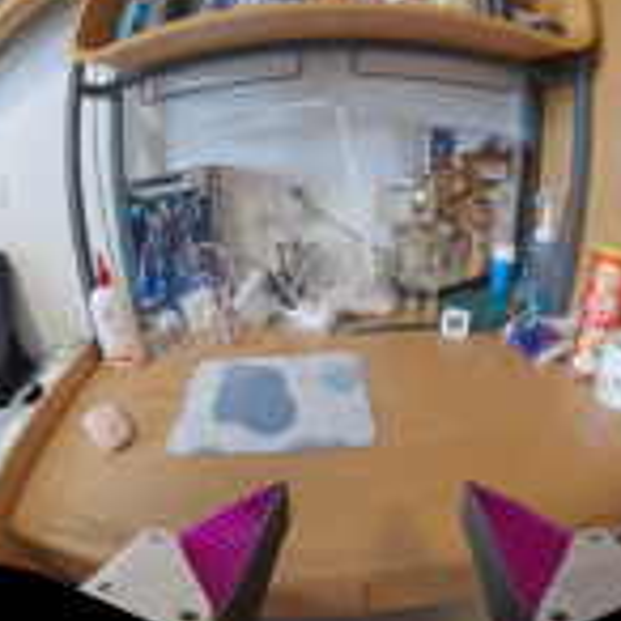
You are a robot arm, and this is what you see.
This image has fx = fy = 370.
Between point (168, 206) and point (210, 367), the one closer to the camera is point (210, 367).
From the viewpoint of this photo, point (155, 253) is 73.4 cm away.
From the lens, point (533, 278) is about 62.7 cm away.
